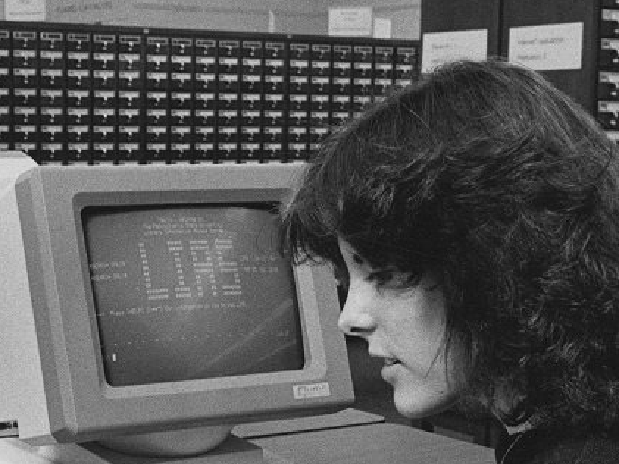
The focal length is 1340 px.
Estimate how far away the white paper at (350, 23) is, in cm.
822.7
